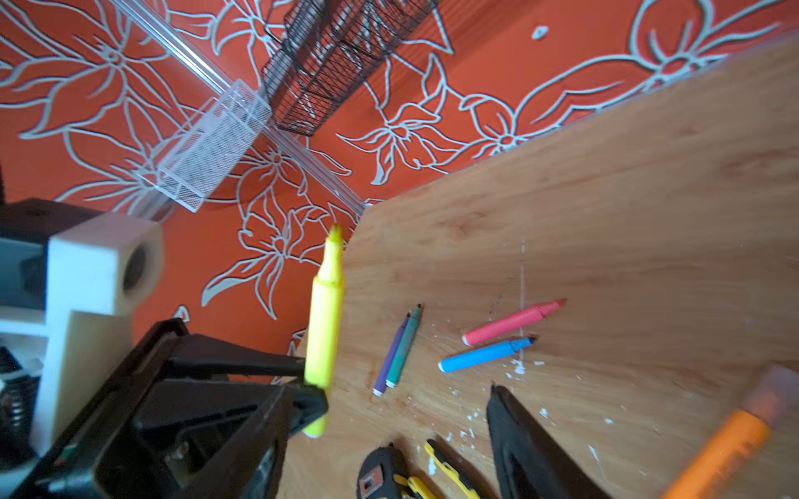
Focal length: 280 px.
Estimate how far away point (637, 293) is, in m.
0.262
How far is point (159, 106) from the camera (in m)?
0.633
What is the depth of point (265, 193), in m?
0.757
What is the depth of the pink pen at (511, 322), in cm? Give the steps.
Physical size ≈ 12.4 cm
Endpoints: (463, 342), (565, 301)
Apparent size = √((565 - 463)² + (342 - 301)²) = 110 px
Distance = focal length · physical size / apparent size = 280 · 12.4 / 110 = 31.6 cm
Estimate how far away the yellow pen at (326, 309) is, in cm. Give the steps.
Physical size ≈ 1.5 cm
Endpoints: (310, 307), (341, 311)
Apparent size = √((341 - 310)² + (311 - 307)²) = 31 px
Distance = focal length · physical size / apparent size = 280 · 1.5 / 31 = 13.5 cm
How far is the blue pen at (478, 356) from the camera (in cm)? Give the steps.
Physical size ≈ 11.8 cm
Endpoints: (438, 367), (533, 341)
Apparent size = √((533 - 438)² + (367 - 341)²) = 98 px
Distance = focal length · physical size / apparent size = 280 · 11.8 / 98 = 33.7 cm
